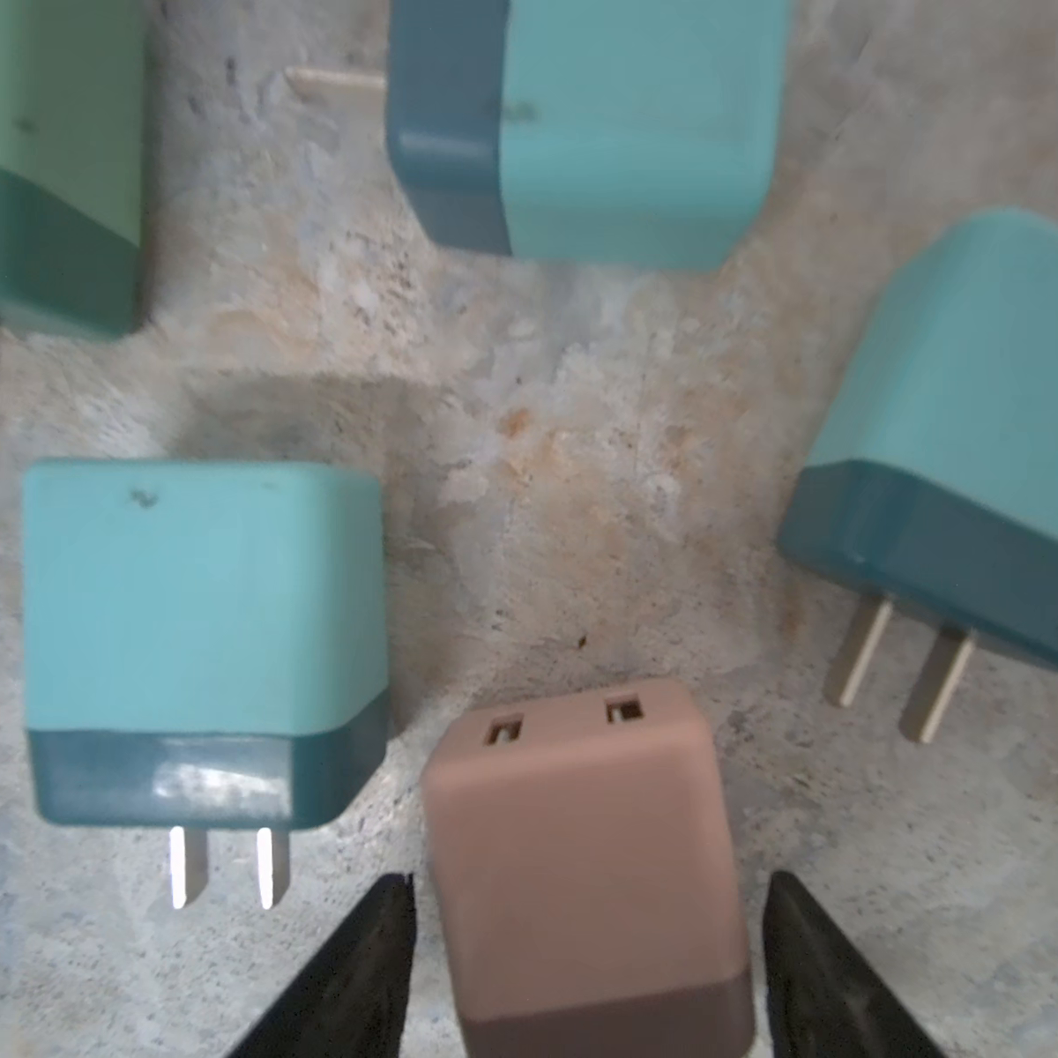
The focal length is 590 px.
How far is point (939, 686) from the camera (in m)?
0.085
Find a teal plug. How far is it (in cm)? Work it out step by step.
Position in the image: (201, 575)
Endpoints: (204, 463), (208, 828)
Apparent span = sqrt((208 - 204)^2 + (828 - 463)^2) = 365 px
Actual span: about 4.4 cm
Depth = focal length * actual span / apparent span = 590 * 4.4 / 365 = 7.1 cm
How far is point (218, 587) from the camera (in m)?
0.076
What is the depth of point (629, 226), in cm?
7.6
